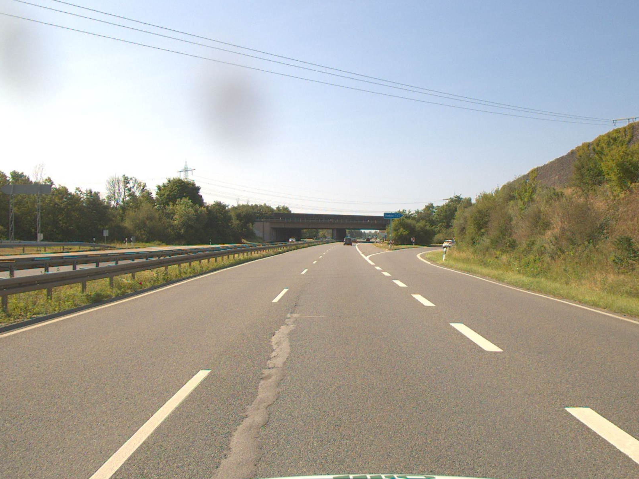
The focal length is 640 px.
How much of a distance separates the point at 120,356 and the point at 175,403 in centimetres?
270

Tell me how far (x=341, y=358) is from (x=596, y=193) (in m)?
28.3

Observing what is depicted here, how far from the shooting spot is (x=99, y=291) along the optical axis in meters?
16.5

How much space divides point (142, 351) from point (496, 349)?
4893 mm

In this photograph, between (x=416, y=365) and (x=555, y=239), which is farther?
(x=555, y=239)

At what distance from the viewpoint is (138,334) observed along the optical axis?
1021 centimetres

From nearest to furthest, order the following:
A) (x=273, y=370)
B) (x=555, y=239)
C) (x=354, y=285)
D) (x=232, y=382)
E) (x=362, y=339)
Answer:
(x=232, y=382), (x=273, y=370), (x=362, y=339), (x=354, y=285), (x=555, y=239)

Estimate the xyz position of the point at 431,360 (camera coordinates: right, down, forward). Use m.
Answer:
(1.45, 1.48, 8.26)

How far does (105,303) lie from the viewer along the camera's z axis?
1507 centimetres

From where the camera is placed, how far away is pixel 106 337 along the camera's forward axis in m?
9.94

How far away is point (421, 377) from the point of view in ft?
23.7

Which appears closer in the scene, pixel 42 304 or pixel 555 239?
pixel 42 304

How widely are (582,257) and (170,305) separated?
1940cm

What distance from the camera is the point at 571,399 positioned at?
6209 millimetres

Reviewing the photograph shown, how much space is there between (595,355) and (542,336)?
69.6 inches

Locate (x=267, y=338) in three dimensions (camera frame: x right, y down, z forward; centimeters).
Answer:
(-78, 145, 990)

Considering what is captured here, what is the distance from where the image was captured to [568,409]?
5822 mm

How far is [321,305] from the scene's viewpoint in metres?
14.9

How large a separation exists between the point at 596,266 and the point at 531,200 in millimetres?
19084

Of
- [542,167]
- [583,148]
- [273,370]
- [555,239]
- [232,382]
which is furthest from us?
[542,167]

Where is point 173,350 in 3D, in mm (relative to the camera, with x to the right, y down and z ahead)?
(-1968, 1433, 8859)

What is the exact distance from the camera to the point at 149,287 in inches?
793

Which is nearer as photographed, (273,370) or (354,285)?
(273,370)
